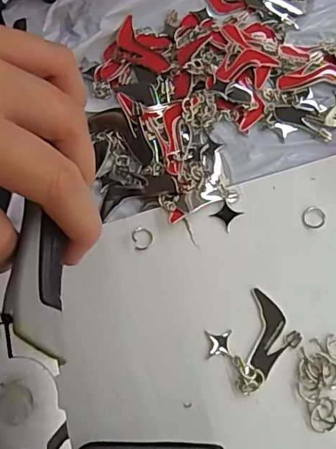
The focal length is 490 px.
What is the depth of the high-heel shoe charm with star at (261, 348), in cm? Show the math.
Opposite edges: (207, 358), (270, 298)
True size: about 4.5 cm
Size in pixels = sqrt((270 - 207)^2 + (358 - 298)^2) = 87 px
Depth = focal length * true size / size in pixels = 490 * 4.5 / 87 = 25.3 cm
